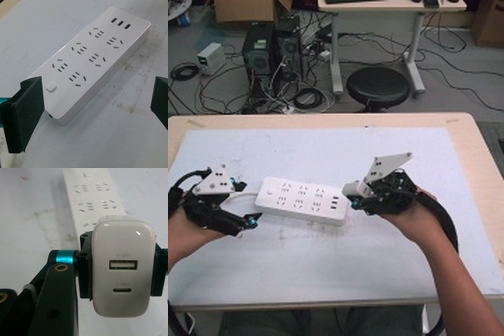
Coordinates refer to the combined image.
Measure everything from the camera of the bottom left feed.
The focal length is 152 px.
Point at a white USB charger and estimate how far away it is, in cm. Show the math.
Location: (123, 268)
Opposite edges: (92, 266), (152, 266)
Apparent size = 152 - 92 = 60 px
Real size ≈ 3.5 cm
Distance = focal length × real size / apparent size = 152 × 3.5 / 60 = 8.9 cm
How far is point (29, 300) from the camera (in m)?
0.069
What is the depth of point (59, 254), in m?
0.093
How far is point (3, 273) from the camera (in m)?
0.202
